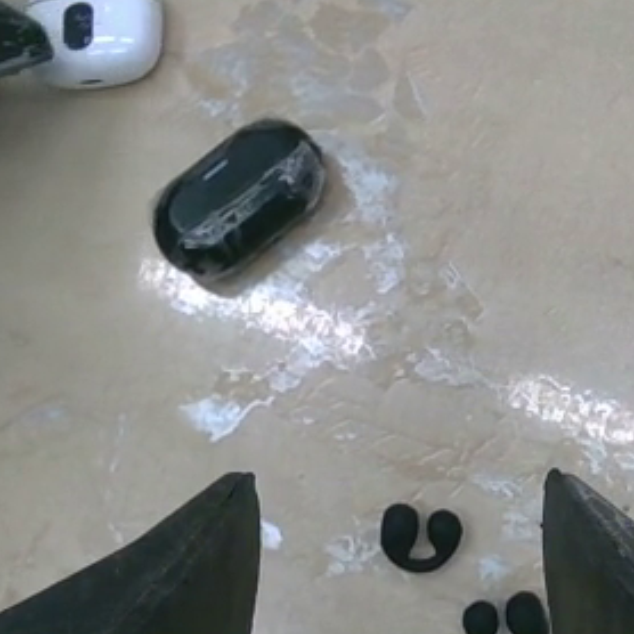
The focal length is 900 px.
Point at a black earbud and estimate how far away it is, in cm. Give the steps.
Location: (400, 521)
Edge pixels: (381, 538), (461, 538)
Span in the image = 461 - 381 = 80 px
True span ≈ 2.6 cm
Distance from the camera = focal length · true span / span in the image = 900 · 2.6 / 80 = 29.2 cm
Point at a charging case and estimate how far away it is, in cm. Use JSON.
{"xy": [101, 17], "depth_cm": 33.4}
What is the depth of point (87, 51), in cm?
33.3
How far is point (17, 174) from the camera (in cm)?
35.5
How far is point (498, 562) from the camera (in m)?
0.300
